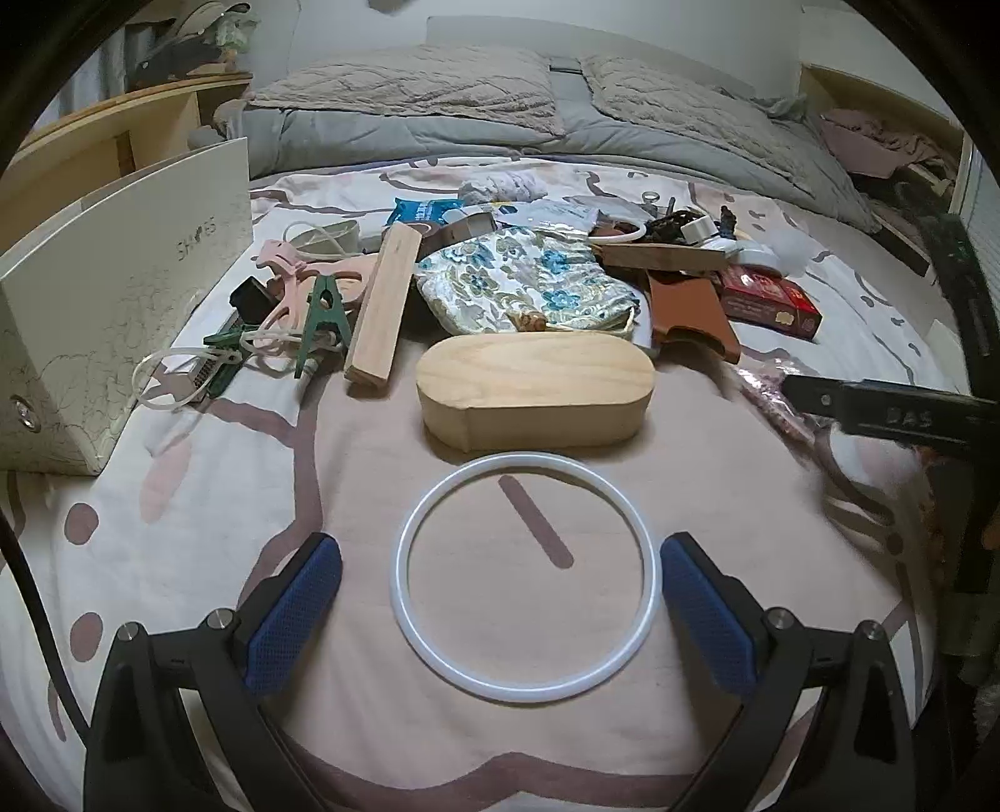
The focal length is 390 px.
> how long the oval pale wooden block at 532,390 in real life
(Unit: cm) Reply in plain English.
Somewhere around 8.4 cm.
